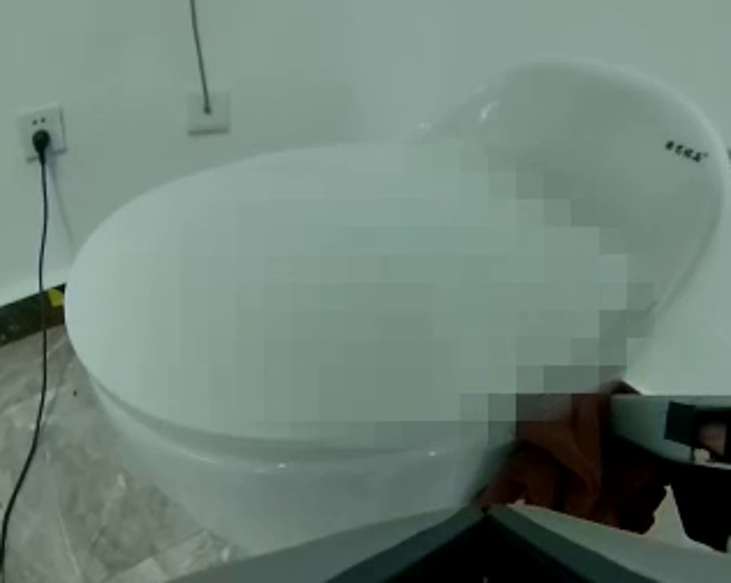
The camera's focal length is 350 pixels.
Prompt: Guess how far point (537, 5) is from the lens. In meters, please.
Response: around 0.630 m

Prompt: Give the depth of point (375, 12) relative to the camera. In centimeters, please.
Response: around 75.6 cm

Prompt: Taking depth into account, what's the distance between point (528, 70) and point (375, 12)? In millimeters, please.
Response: around 549 mm

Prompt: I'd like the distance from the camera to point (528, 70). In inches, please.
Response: around 15.8 in

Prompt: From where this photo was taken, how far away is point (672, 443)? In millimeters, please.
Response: around 109 mm

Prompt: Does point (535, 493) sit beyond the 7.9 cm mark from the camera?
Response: yes

